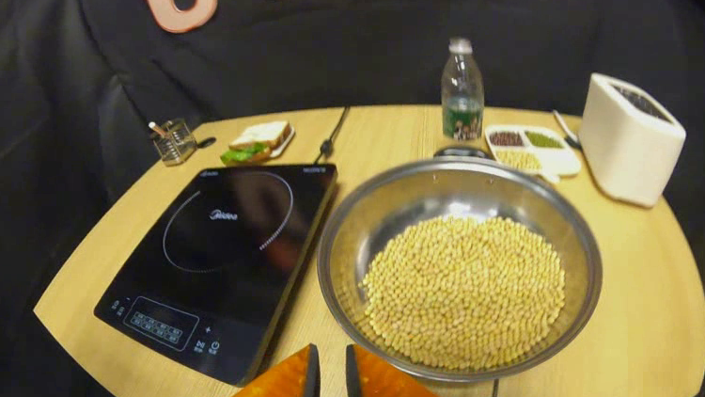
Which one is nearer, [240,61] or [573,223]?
[573,223]

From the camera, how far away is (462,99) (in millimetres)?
384

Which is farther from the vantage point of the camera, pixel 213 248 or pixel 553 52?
pixel 553 52

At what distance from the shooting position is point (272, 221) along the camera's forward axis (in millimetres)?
344

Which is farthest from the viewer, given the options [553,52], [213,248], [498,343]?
[553,52]

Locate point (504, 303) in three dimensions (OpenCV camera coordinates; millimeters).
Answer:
(148, 110, 246)

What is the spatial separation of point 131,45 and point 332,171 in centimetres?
87.8

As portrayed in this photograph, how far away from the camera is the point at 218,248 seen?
1.041ft

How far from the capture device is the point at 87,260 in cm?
40.8

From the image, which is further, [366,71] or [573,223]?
[366,71]

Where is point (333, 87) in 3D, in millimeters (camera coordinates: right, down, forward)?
(-44, -320, 719)

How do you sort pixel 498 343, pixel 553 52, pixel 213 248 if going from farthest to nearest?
pixel 553 52
pixel 213 248
pixel 498 343

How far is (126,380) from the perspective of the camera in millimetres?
217

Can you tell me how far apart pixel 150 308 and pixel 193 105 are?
78.8 cm

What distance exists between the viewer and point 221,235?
1.099 ft

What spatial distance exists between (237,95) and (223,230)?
0.60 m

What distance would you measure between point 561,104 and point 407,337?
0.74 m

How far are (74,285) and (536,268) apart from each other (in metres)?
0.71

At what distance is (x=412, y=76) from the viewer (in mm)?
664

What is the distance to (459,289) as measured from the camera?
27.0 centimetres

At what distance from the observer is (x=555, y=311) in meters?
0.21

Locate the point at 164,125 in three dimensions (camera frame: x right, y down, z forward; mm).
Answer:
(-433, -205, 591)

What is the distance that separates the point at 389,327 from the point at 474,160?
226 millimetres
